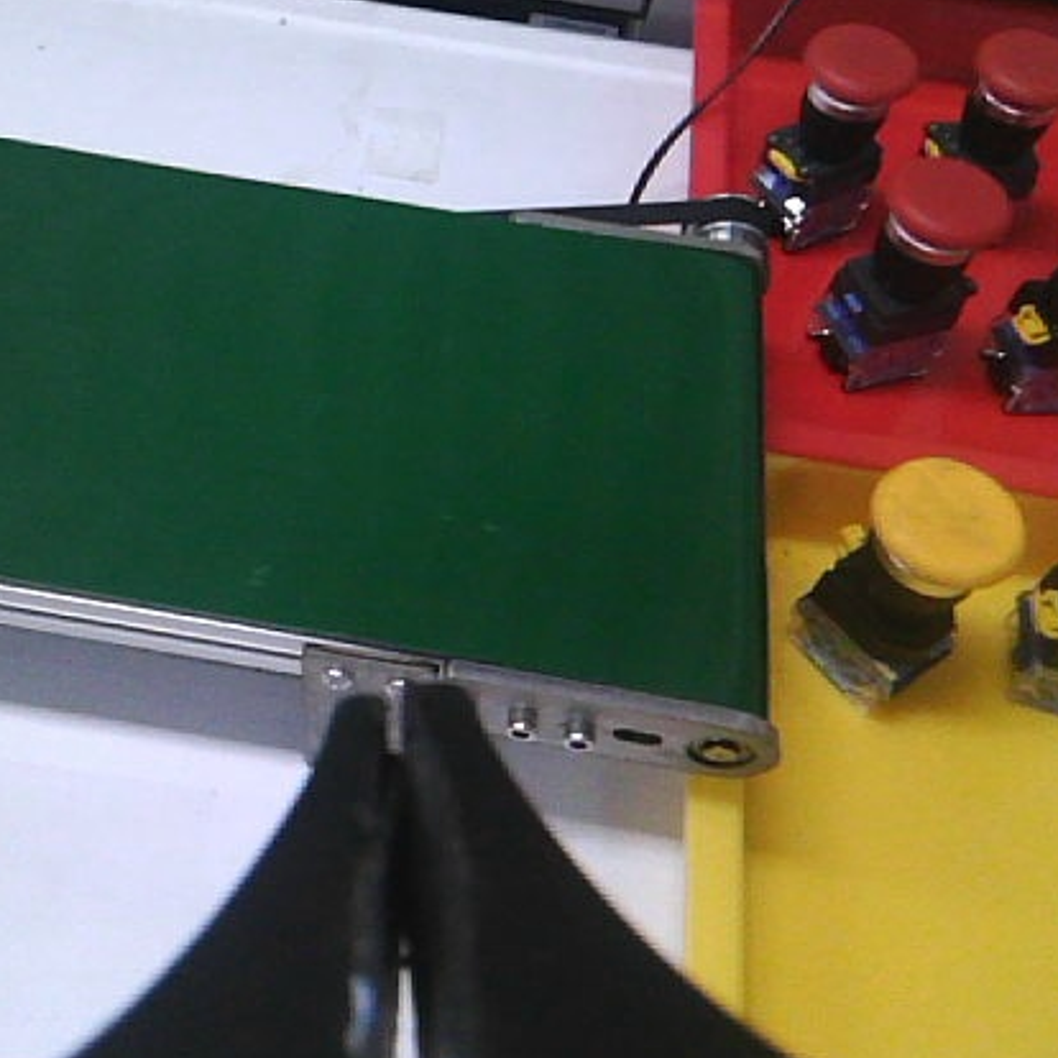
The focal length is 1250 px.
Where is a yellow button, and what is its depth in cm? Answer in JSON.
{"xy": [946, 525], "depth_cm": 31.5}
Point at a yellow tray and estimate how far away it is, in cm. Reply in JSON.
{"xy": [964, 890], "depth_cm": 33.5}
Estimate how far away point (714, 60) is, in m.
0.499
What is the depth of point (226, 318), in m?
0.354
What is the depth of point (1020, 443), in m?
0.423
